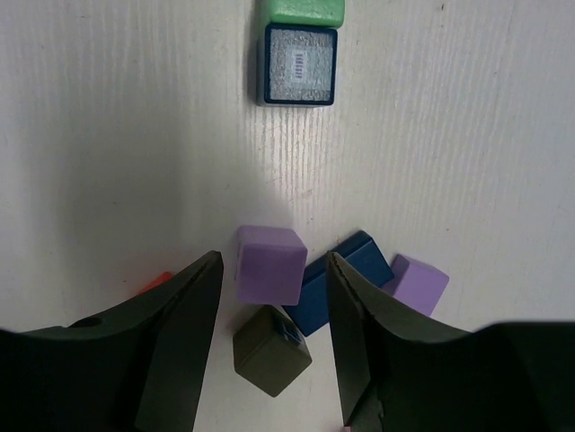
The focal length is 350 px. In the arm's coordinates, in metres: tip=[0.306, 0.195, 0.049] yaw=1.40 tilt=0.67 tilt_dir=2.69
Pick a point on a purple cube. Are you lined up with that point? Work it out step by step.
Purple cube: at (272, 258)
Where the gripper would land if lowered straight down: (269, 253)
Offset right in the picture ≈ 0.001 m
Offset up in the picture ≈ -0.003 m
Picture right, in the arm's axes = (cos(yaw), sin(yaw)) = (cos(1.40), sin(1.40)) = (0.170, 0.985)
Picture up, in the arm's axes = (-sin(yaw), cos(yaw)) = (-0.985, 0.170)
Move = offset right × picture right + offset up × picture up = 0.001 × (0.170, 0.985) + (-0.003) × (-0.985, 0.170) = (0.003, 0.000) m
Goal = tip + move = (0.306, 0.195) + (0.003, 0.000) = (0.309, 0.195) m
Distance to move = √(0.003² + 0.000²) = 0.003 m
Lined up (within 0.02 m)? 0.003 < 0.02, so yes
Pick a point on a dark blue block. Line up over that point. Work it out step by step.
Dark blue block: at (360, 251)
Where the gripper would land if lowered straight down: (269, 253)
Offset right in the picture ≈ 0.051 m
Offset up in the picture ≈ -0.007 m
Picture right, in the arm's axes = (cos(yaw), sin(yaw)) = (cos(1.40), sin(1.40)) = (0.170, 0.985)
Picture up, in the arm's axes = (-sin(yaw), cos(yaw)) = (-0.985, 0.170)
Move = offset right × picture right + offset up × picture up = 0.051 × (0.170, 0.985) + (-0.007) × (-0.985, 0.170) = (0.016, 0.049) m
Goal = tip + move = (0.306, 0.195) + (0.016, 0.049) = (0.322, 0.244) m
Distance to move = √(0.016² + 0.049²) = 0.052 m
Lined up already (within 0.02 m)? 0.052 ≥ 0.02, so no
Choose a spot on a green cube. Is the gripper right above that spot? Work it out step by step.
Green cube: at (272, 355)
Where the gripper would land if lowered straight down: (269, 253)
Offset right in the picture ≈ 0.001 m
Offset up in the picture ≈ -0.055 m
Picture right, in the arm's axes = (cos(yaw), sin(yaw)) = (cos(1.40), sin(1.40)) = (0.170, 0.985)
Picture up, in the arm's axes = (-sin(yaw), cos(yaw)) = (-0.985, 0.170)
Move = offset right × picture right + offset up × picture up = 0.001 × (0.170, 0.985) + (-0.055) × (-0.985, 0.170) = (0.054, -0.008) m
Goal = tip + move = (0.306, 0.195) + (0.054, -0.008) = (0.360, 0.187) m
Distance to move = √(0.054² + (-0.008)²) = 0.055 m
Lined up (within 0.02 m)? 0.055 ≥ 0.02, so no
